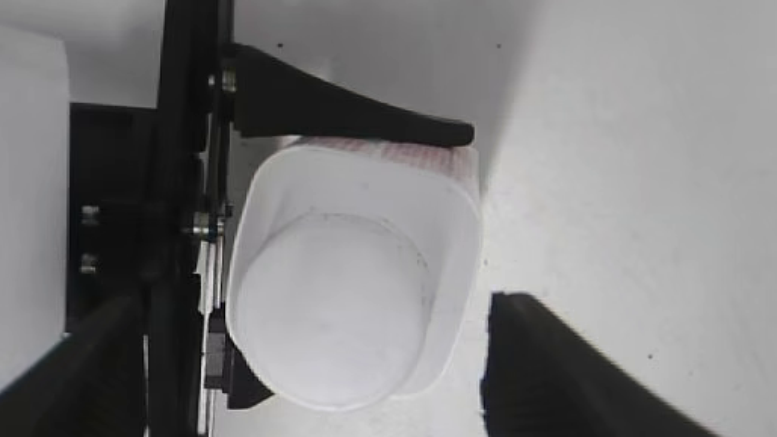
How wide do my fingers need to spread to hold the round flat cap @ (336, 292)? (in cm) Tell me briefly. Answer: Measured across, the round flat cap @ (336, 292) comes to 3.9 centimeters.
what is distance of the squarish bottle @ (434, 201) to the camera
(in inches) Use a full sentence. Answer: The squarish bottle @ (434, 201) lies at roughly 6.6 inches from the camera.
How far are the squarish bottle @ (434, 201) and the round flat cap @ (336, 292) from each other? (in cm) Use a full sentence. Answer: The segment joining the squarish bottle @ (434, 201) and the round flat cap @ (336, 292) has a length of 3.5 centimeters.
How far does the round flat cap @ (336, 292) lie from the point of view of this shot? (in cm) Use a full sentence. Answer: The camera sees the round flat cap @ (336, 292) at a depth of 14.6 centimeters.
